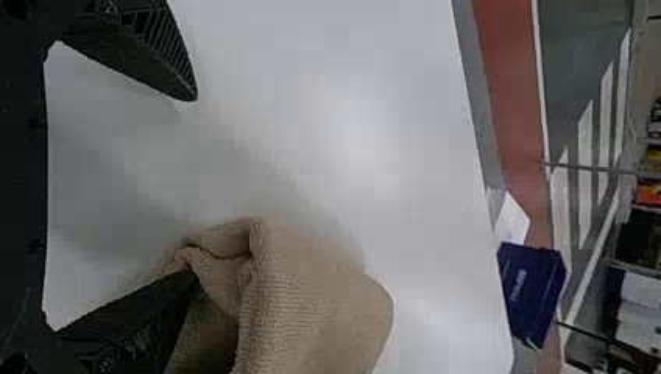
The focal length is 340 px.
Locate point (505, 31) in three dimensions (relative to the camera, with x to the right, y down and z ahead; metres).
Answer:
(1.218, -1.070, 2.328)

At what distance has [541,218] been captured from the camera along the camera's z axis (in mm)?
3443

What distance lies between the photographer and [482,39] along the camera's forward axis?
2.14 m

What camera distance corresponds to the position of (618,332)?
20.837 ft

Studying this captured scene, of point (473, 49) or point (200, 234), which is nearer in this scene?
point (200, 234)

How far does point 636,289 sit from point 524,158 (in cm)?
590.2

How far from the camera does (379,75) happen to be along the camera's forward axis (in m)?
0.30

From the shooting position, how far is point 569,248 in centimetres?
433.0

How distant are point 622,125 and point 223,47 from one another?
7.08m

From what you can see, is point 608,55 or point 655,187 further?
point 655,187

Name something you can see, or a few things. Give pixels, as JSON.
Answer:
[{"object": "towel", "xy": [312, 310]}]

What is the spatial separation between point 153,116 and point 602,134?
5886 mm

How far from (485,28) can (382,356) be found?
2.33 meters

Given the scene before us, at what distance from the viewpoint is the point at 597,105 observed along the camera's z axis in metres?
4.20

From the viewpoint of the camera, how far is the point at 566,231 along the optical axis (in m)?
4.11

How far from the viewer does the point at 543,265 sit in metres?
1.92

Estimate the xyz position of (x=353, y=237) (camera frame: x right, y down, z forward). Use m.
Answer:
(0.021, 0.049, 0.316)

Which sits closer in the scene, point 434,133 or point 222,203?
point 222,203
